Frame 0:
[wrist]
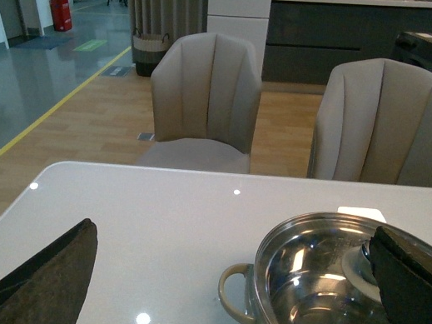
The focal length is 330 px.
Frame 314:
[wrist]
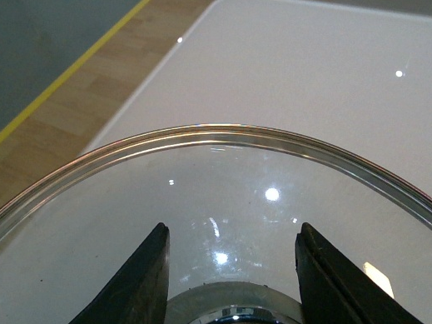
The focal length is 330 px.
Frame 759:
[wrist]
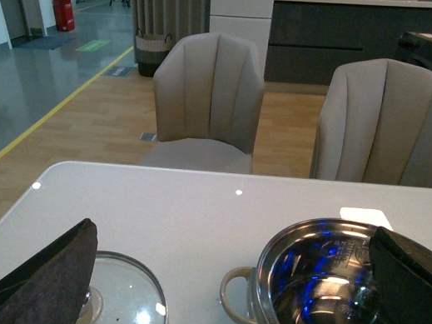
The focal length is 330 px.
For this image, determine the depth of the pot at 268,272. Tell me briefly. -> 37.4cm.
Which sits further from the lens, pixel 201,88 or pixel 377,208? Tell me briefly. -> Pixel 201,88 is farther.
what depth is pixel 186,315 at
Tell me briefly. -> Roughly 46.5cm from the viewpoint.
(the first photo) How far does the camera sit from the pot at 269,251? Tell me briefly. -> 39.4cm.
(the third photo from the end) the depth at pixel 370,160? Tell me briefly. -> Approximately 124.1cm.
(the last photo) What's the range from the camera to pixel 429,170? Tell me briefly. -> 113.9cm from the camera.
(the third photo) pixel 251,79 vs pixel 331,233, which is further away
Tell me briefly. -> Pixel 251,79 lies farther out.
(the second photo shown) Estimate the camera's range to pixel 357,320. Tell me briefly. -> Somewhere near 6.8cm.
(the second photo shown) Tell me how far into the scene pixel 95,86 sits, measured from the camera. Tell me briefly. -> I'd estimate 163.2cm.
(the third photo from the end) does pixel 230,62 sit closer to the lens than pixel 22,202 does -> no
